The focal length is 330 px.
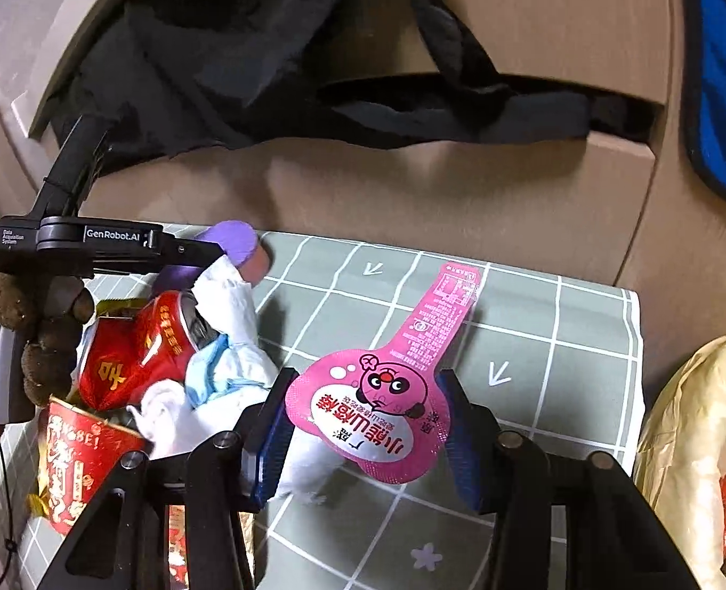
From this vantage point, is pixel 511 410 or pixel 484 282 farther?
pixel 484 282

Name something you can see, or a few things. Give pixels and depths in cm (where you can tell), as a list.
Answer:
- mat (556, 358): 15.0 cm
- crushed red can (135, 352)
- red paper cup (76, 464)
- pink snack pouch (385, 400): 9.5 cm
- yellowish plastic bag (716, 438)

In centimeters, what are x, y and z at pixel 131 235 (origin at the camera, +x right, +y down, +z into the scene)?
(-14.2, -3.6, 16.2)

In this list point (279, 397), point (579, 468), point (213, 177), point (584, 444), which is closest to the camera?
point (579, 468)

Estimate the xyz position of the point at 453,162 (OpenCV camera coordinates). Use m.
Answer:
(0.051, -0.075, 0.170)

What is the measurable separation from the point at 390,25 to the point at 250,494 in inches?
7.59

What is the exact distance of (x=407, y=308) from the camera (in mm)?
196

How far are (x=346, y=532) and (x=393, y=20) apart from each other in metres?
0.245

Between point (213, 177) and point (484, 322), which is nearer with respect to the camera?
point (484, 322)

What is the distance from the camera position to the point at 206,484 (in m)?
0.058

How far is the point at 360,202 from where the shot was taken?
0.223 metres

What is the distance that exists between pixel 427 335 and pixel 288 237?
0.188m

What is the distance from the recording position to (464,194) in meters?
0.182

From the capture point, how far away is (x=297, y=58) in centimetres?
11.5

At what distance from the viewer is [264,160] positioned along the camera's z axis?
0.757 feet

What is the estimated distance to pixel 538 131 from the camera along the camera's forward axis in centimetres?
12.5

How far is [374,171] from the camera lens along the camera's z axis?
198mm

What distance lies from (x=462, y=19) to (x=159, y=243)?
214 millimetres
